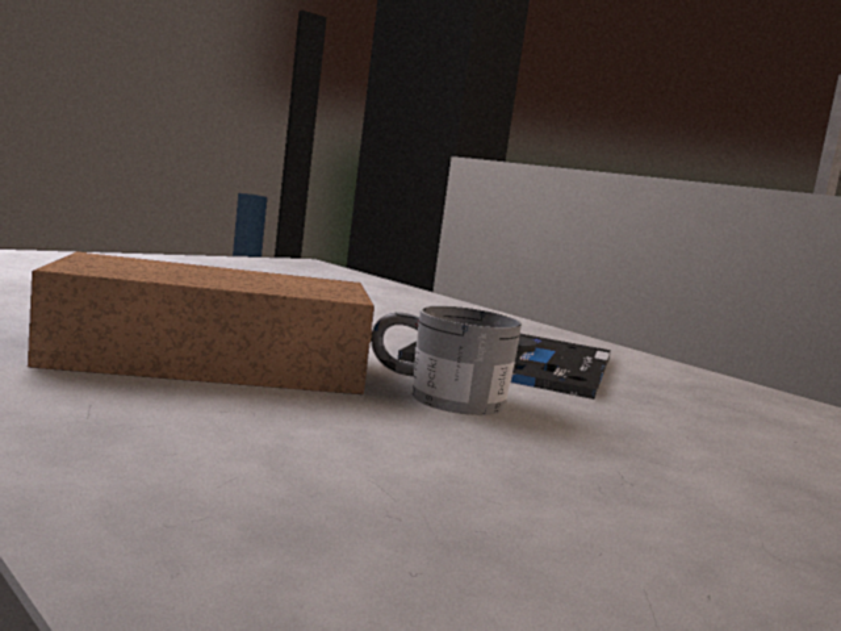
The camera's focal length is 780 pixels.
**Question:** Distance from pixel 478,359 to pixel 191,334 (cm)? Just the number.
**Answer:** 19.8

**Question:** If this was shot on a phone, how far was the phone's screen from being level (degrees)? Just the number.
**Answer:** 80

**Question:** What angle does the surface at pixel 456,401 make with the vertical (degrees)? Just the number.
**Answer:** 3

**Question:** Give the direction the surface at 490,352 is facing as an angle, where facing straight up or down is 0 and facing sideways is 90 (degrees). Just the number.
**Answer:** 88

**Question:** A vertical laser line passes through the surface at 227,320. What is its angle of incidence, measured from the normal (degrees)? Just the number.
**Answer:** 90

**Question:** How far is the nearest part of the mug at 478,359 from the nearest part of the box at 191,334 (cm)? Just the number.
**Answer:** 0.4

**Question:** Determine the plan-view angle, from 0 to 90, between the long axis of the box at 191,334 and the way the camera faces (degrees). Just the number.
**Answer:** 79

